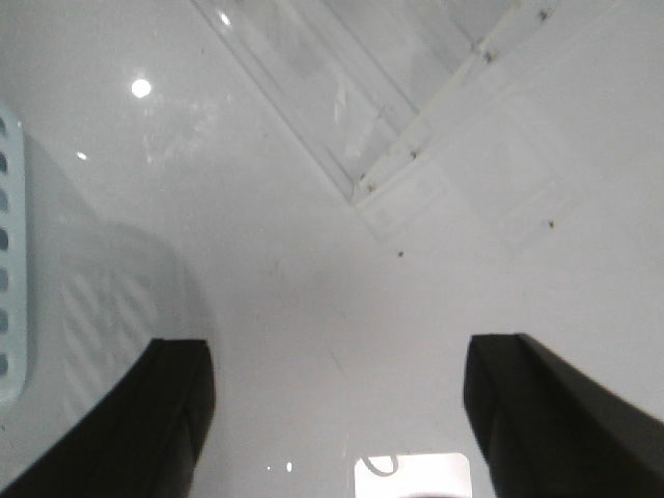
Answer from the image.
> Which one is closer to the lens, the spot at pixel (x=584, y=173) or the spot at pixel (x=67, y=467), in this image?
The spot at pixel (x=67, y=467).
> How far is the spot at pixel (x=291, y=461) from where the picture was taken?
0.269 metres.
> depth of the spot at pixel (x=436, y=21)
0.322 metres.
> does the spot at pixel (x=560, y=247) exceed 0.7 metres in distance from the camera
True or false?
False.
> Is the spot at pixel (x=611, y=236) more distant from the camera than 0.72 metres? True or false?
False.
